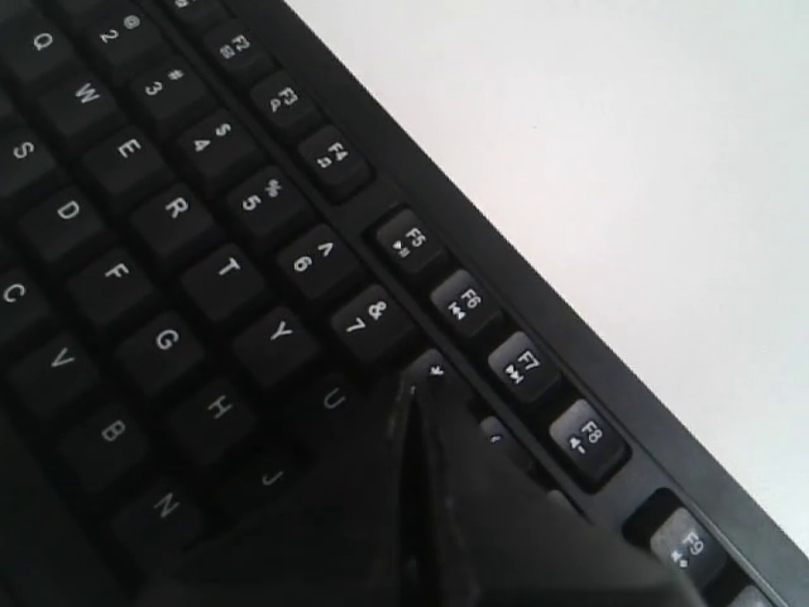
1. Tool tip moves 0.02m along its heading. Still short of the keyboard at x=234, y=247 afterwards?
Yes.
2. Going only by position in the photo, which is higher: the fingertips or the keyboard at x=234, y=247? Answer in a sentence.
The keyboard at x=234, y=247 is higher in the photo.
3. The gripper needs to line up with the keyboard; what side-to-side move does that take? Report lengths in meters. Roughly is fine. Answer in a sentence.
The left/right gap between the gripper fingers and the keyboard measures 0.04m to the left.
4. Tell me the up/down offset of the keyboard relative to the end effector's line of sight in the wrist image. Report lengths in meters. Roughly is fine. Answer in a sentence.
The gripper's vertical error to the keyboard, expressed in its own frame, is 0.03m up.
